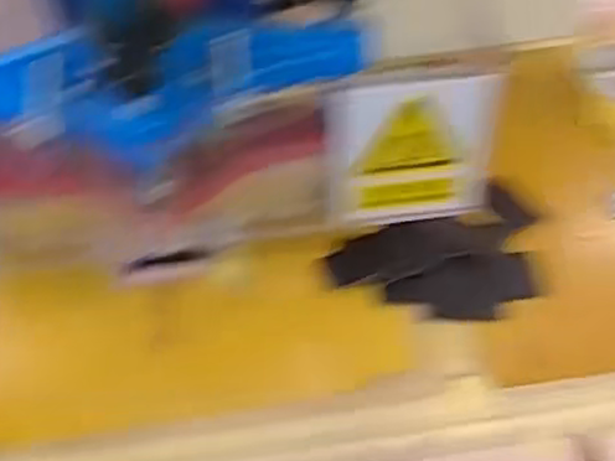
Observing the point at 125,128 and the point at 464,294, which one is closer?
the point at 125,128

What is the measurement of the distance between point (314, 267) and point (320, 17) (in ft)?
0.552

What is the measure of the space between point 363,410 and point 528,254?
0.157m

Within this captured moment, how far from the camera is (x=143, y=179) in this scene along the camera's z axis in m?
0.463

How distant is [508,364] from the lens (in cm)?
51.1

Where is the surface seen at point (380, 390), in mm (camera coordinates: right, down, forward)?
(44, 98, 519)

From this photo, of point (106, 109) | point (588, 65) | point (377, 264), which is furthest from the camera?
point (588, 65)

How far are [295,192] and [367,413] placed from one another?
0.146 meters

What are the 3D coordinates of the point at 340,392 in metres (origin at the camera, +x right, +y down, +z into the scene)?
(0.020, 0.100, 0.524)

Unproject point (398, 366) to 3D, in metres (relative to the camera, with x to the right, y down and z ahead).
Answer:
(0.056, 0.084, 0.524)

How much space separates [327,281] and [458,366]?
0.103 meters

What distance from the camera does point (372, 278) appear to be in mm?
560

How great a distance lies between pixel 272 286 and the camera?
0.564 metres

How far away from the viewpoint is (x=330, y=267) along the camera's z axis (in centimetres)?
56.5

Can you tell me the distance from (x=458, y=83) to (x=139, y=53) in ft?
0.559

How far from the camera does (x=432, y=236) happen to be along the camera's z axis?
1.903ft

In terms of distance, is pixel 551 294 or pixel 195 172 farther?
pixel 551 294

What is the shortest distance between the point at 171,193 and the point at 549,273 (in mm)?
253

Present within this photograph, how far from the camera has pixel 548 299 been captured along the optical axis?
54.0 centimetres

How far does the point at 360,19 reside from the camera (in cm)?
48.8

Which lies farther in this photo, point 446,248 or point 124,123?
point 446,248

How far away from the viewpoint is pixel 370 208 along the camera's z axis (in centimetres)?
50.5

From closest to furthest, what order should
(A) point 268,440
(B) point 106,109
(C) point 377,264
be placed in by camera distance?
(B) point 106,109 < (A) point 268,440 < (C) point 377,264
